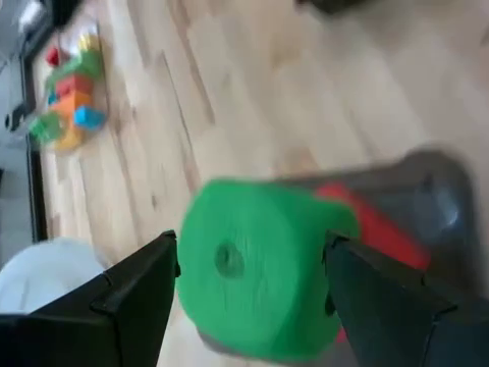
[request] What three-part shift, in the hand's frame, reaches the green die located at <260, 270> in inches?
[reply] 0.2 inches right; 1.1 inches down; 1.0 inches forward
